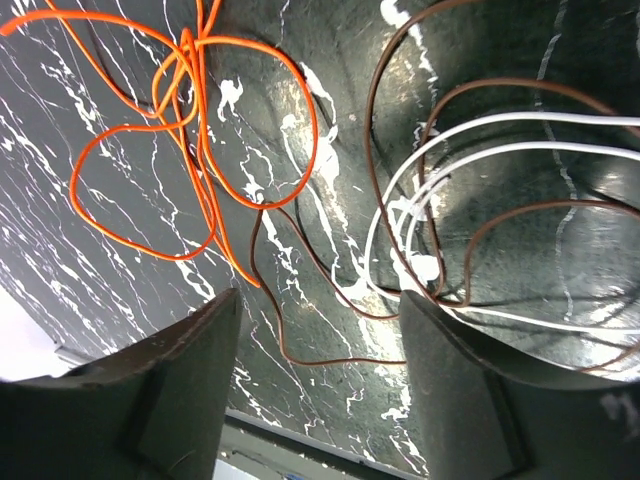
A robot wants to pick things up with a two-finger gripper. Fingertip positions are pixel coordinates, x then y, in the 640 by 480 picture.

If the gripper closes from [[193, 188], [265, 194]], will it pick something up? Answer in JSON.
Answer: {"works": false, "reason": "slips"}

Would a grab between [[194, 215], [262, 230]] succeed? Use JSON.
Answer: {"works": true}

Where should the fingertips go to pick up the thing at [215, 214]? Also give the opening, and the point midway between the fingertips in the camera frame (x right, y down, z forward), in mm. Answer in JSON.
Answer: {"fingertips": [[210, 185], [247, 295]], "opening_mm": 75, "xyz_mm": [-51, 1, 213]}

